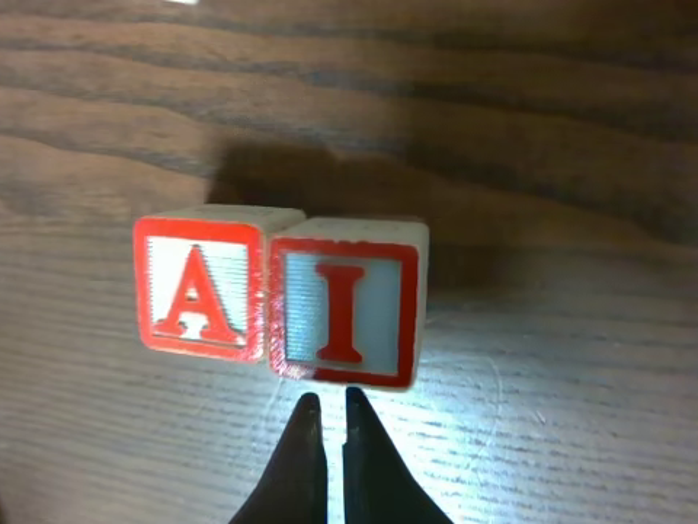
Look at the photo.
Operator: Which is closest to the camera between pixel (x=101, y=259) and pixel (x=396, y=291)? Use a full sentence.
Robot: Depth-wise, of pixel (x=101, y=259) and pixel (x=396, y=291), the nearer is pixel (x=396, y=291).
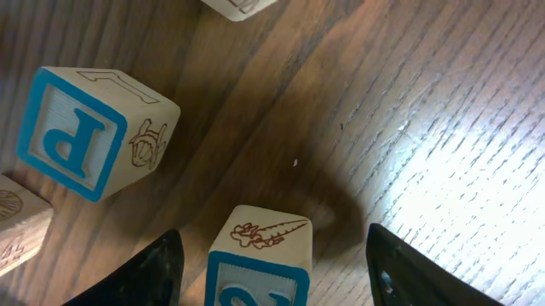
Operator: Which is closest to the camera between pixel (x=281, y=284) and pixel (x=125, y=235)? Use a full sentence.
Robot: Depth-wise, of pixel (x=281, y=284) and pixel (x=125, y=235), the nearer is pixel (x=281, y=284).
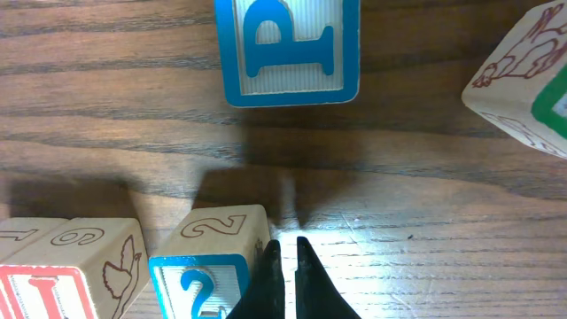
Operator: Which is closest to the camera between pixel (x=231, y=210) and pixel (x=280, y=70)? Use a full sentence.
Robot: Depth-wise, of pixel (x=231, y=210) and pixel (x=280, y=70), the nearer is pixel (x=280, y=70).
